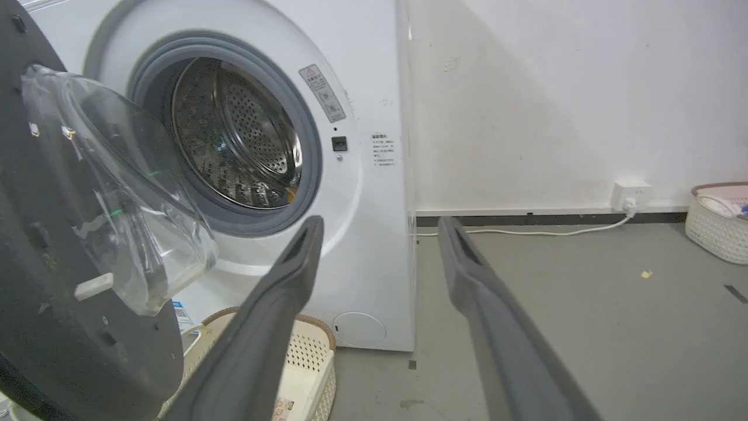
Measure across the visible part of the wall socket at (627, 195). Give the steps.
True size ≈ 11.8 cm
Edges: (612, 195), (651, 195)
Size in pixels = 651 - 612 = 39 px
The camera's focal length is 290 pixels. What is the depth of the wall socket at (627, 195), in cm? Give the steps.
Distance from the camera = focal length · true size / size in pixels = 290 · 11.8 / 39 = 87.7 cm
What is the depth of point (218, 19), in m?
0.377
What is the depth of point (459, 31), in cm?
79.0
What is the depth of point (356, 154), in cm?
43.7
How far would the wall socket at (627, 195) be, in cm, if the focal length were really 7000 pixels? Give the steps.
Distance from the camera = focal length · true size / size in pixels = 7000 · 11.8 / 39 = 2117.9 cm
